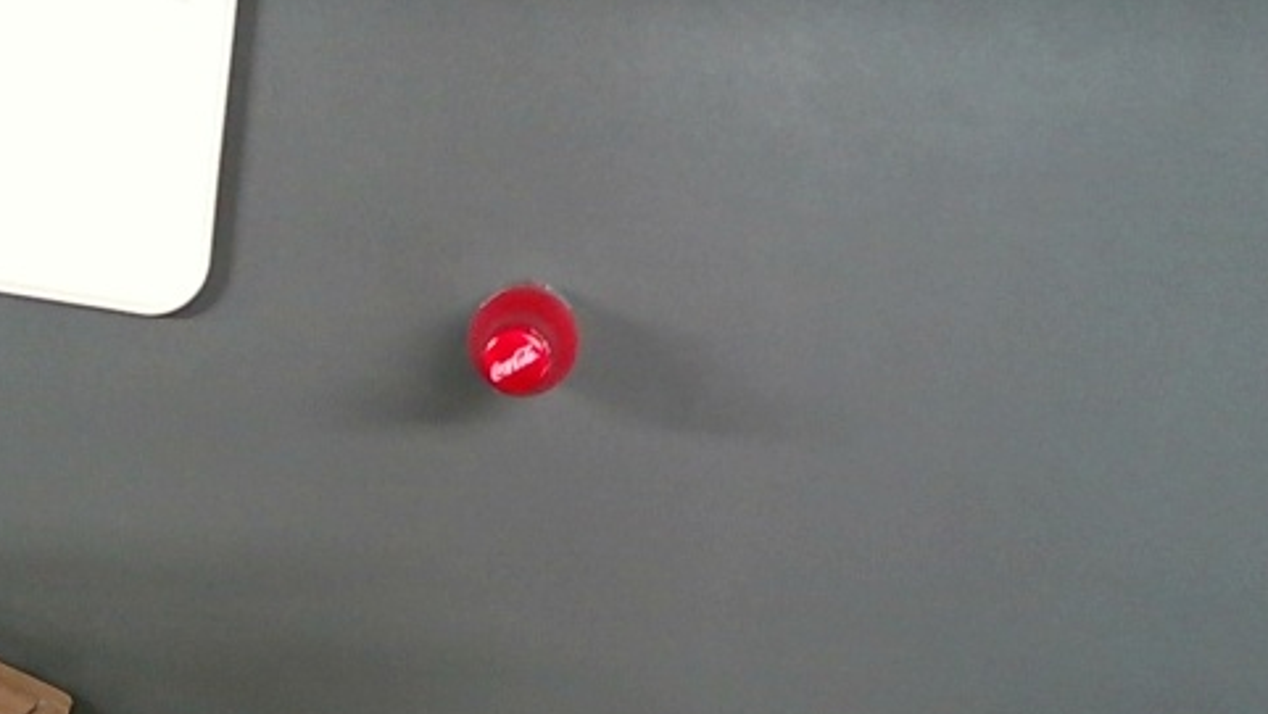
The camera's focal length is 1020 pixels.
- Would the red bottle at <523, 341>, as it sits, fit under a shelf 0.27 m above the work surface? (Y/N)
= Y
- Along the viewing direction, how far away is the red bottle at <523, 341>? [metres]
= 0.444
